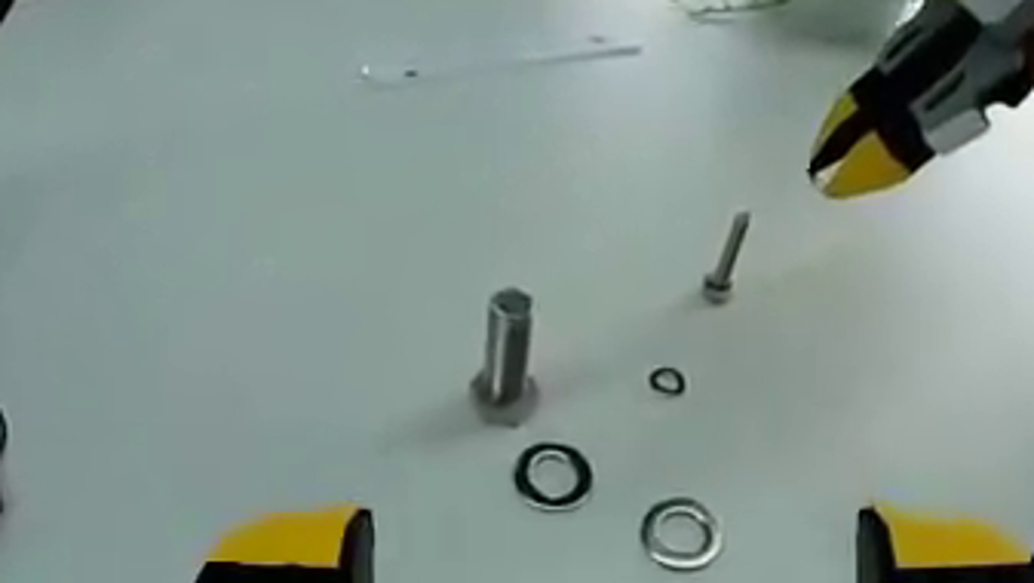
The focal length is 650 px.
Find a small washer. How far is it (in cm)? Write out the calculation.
Location: (535, 455)
Endpoints: (513, 477), (590, 477)
Span in pixels = 590 − 513 = 77 px
Real span ≈ 3.5 cm
Distance = focal length × real span / span in pixels = 650 × 3.5 / 77 = 29.5 cm
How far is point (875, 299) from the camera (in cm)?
42.2
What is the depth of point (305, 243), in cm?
36.8
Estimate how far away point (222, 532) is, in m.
0.220
